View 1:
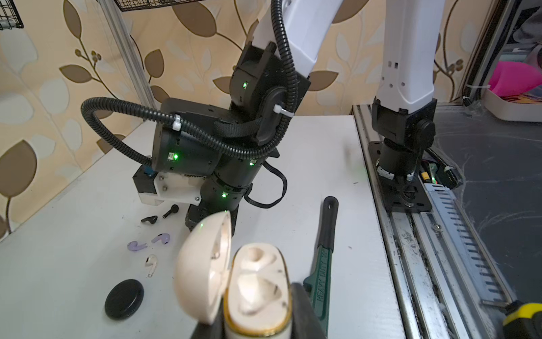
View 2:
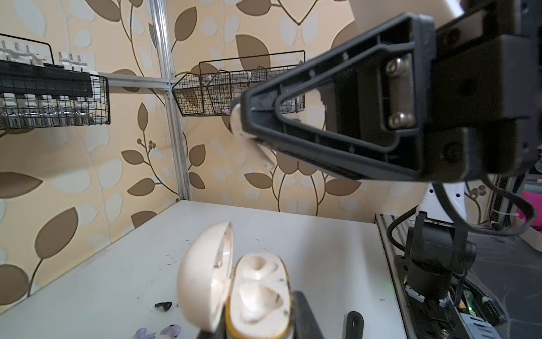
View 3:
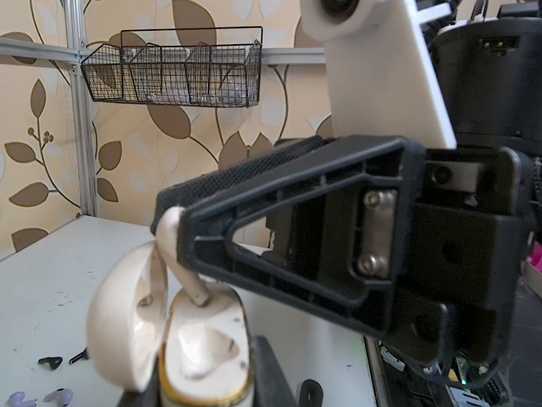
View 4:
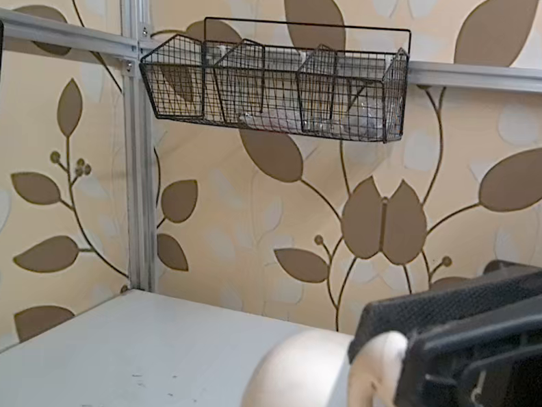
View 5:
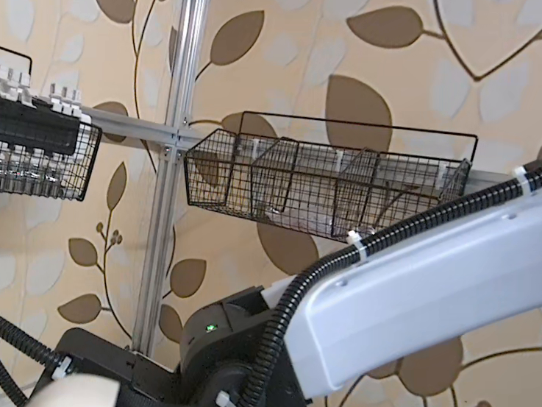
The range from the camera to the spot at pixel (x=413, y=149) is 80.3cm.
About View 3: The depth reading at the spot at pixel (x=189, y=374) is 7.1cm.
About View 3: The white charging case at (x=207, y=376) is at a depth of 7.1cm.
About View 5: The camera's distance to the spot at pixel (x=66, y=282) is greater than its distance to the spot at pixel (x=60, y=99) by 26.0cm.
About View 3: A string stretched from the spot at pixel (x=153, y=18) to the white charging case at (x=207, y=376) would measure 81.5cm.
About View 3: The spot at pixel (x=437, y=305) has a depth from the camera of 11.2cm.
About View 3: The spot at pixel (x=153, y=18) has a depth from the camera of 68.9cm.
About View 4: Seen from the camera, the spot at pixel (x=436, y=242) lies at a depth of 72.5cm.
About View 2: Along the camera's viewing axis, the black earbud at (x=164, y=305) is 40.1cm out.
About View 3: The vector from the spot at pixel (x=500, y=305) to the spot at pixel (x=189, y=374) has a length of 9.5cm.
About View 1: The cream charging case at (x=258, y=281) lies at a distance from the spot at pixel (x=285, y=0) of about 22.5cm.
